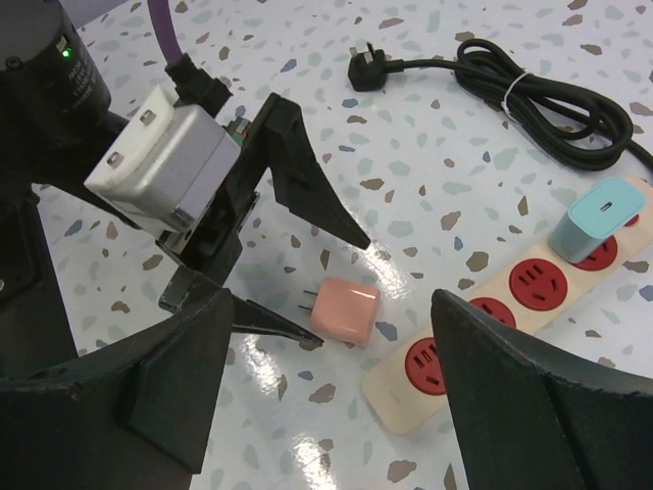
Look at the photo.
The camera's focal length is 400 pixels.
If this camera image were flipped horizontally twice, which side of the pink plug seen at (343, 315) would the teal plug seen at (613, 203) be on: left or right?
right
Swiping the teal plug seen at (613, 203) away from the gripper: right or left, from the camera's view?
right
Suppose the image is rotated 180 degrees. Which of the pink plug seen at (343, 315) or the teal plug seen at (613, 203) would end up nearer the top edge?
the pink plug
